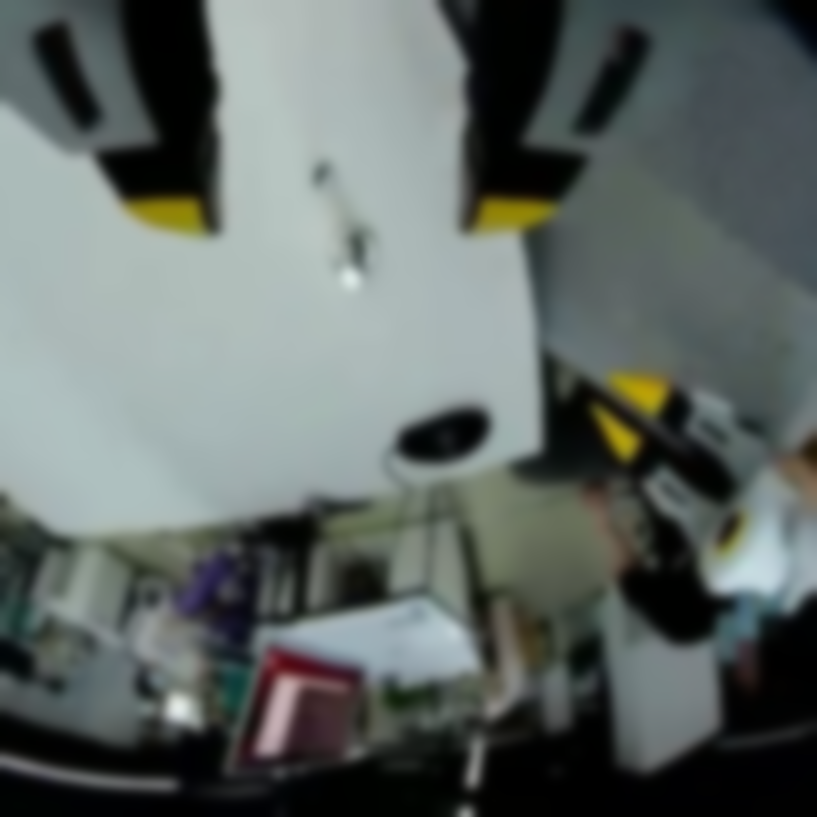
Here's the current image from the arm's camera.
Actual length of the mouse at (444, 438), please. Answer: 110 mm.
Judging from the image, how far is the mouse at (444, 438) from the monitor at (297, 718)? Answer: 502 mm.
